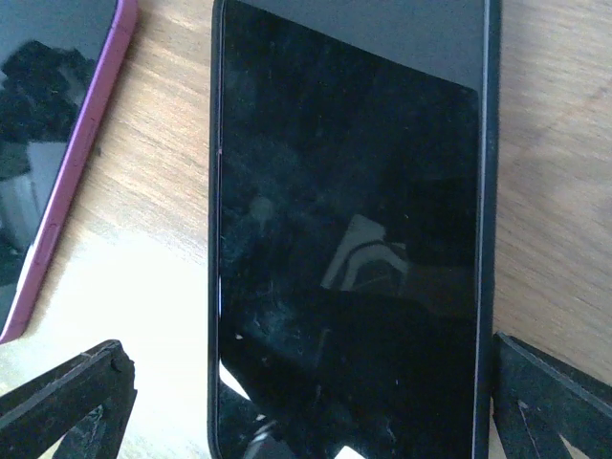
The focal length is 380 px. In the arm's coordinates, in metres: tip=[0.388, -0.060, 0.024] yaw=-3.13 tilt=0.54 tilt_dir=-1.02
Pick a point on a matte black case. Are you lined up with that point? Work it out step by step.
Matte black case: at (488, 99)
Going straight down, the gripper lands at: (319, 348)
Error right in the image ≈ 0.044 m
Error up in the image ≈ 0.064 m
Image right, in the arm's axes = (cos(yaw), sin(yaw)) = (cos(-3.13), sin(-3.13)) = (-1.000, -0.012)
Image up, in the arm's axes = (-sin(yaw), cos(yaw)) = (0.012, -1.000)
Move = error right × image right + error up × image up = 0.044 × (-1.000, -0.012) + 0.064 × (0.012, -1.000) = (-0.043, -0.065) m
Target = tip + move = (0.388, -0.060) + (-0.043, -0.065) = (0.345, -0.125) m
Length of the move = √((-0.043)² + (-0.065)²) = 0.078 m
Lined up (within 0.02 m)? 0.078 ≥ 0.02, so no
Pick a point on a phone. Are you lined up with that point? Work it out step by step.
Phone: at (354, 107)
Going straight down, the gripper lands at: (319, 348)
Error right in the image ≈ 0.011 m
Error up in the image ≈ 0.066 m
Image right, in the arm's axes = (cos(yaw), sin(yaw)) = (cos(-3.13), sin(-3.13)) = (-1.000, -0.012)
Image up, in the arm's axes = (-sin(yaw), cos(yaw)) = (0.012, -1.000)
Move = error right × image right + error up × image up = 0.011 × (-1.000, -0.012) + 0.066 × (0.012, -1.000) = (-0.010, -0.066) m
Target = tip + move = (0.388, -0.060) + (-0.010, -0.066) = (0.378, -0.126) m
Length of the move = √((-0.010)² + (-0.066)²) = 0.067 m
Lined up (within 0.02 m)? 0.067 ≥ 0.02, so no
